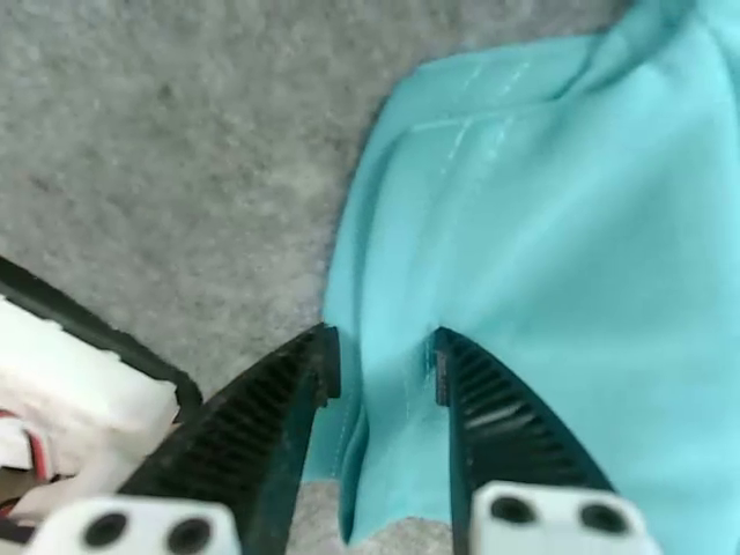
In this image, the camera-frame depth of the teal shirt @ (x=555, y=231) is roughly 3.9 inches.
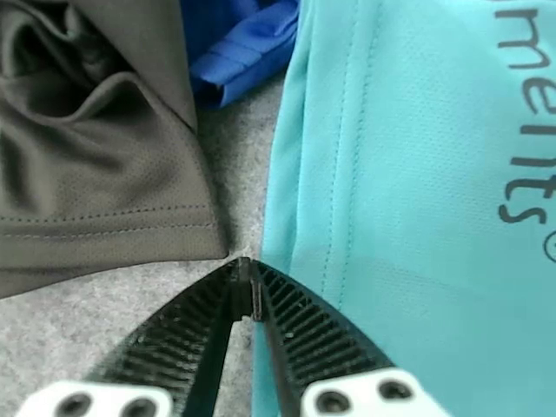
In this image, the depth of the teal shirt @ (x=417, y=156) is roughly 4.5 inches.
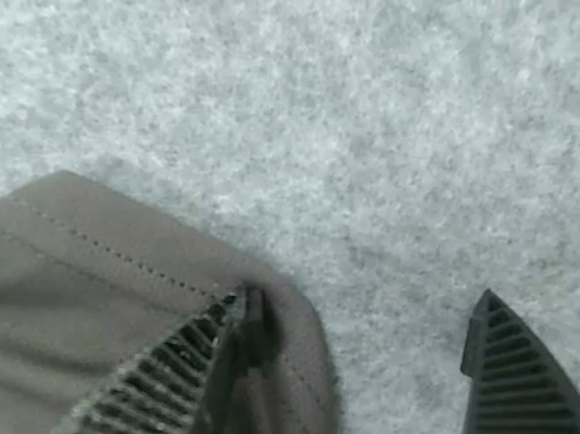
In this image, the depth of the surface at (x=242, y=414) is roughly 4.9 inches.
